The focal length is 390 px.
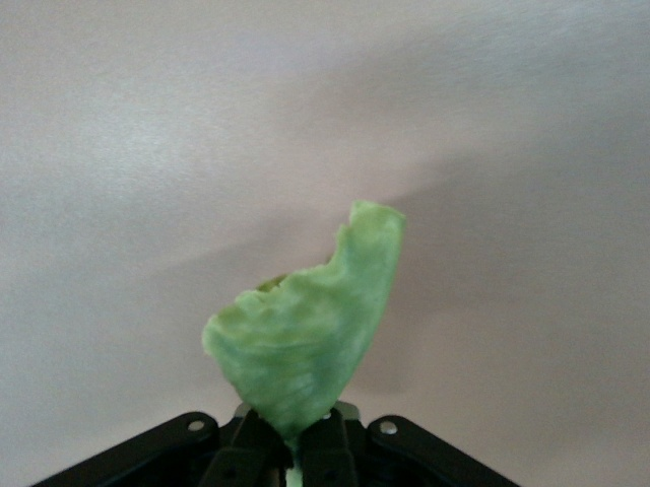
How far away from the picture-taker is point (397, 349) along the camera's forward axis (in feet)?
0.694

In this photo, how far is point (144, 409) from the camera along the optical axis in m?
0.225

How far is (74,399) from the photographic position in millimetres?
223

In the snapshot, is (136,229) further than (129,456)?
Yes

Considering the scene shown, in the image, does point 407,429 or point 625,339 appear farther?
point 625,339

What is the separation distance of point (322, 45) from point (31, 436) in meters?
0.271

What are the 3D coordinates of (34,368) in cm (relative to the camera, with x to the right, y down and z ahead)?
(-16.4, 6.7, 21.7)

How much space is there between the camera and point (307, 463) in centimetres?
8.8

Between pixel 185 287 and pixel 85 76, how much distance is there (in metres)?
0.105

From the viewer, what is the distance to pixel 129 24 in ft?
0.533

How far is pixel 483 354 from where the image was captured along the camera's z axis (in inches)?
8.35

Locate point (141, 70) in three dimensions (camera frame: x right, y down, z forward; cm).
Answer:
(-8.0, -7.7, 16.8)

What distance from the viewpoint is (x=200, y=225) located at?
0.190 metres

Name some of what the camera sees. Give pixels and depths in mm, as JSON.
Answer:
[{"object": "lettuce", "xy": [305, 340], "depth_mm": 116}]

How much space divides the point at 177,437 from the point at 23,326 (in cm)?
16.2

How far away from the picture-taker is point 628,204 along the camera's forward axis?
18.5 cm

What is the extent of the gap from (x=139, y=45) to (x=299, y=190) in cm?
9.1

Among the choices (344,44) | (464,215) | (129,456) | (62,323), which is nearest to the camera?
(129,456)
